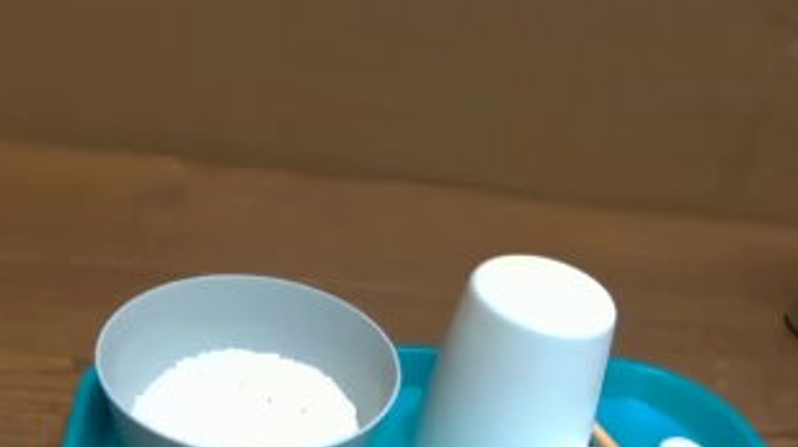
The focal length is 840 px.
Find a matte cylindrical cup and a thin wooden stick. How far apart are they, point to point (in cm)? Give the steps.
Matte cylindrical cup: at (502, 435), depth ≈ 32.5 cm
Thin wooden stick: at (600, 435), depth ≈ 36.1 cm
Difference across the image ≈ 5.2 cm
Depth difference = 36.1 − 32.5 = 3.6 cm
Total distance = √(difference across the image² + depth difference²) = √(5.2² + 3.6²) = 6.3 cm
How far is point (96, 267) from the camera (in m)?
0.468
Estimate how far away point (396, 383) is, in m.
0.327
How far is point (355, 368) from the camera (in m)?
0.359
